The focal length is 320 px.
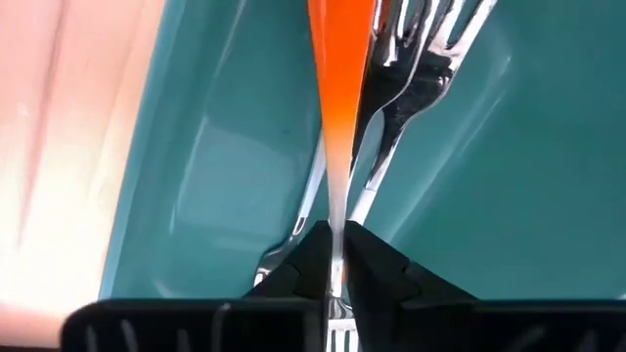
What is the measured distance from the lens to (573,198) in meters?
0.108

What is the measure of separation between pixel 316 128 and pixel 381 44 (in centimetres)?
4.0

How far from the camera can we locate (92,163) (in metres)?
0.120

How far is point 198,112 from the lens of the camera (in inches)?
4.65

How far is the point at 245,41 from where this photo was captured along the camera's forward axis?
0.357 feet

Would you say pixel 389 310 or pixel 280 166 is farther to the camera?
pixel 280 166

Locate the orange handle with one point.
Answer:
(341, 59)

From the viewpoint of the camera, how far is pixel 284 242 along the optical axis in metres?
0.160

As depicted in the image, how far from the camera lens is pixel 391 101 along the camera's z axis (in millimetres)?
127

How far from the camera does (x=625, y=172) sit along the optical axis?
0.315 feet

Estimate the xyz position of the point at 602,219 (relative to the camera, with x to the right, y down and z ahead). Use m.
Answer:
(0.093, 0.013, 0.101)

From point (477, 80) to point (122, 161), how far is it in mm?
147

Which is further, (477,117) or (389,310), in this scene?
(477,117)

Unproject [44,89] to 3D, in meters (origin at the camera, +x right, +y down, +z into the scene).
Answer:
(-0.087, -0.029, 0.103)

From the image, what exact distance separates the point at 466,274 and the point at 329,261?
9.4cm

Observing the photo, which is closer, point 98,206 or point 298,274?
point 298,274

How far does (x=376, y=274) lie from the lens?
0.241 feet

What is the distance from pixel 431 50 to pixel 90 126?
5.04 inches
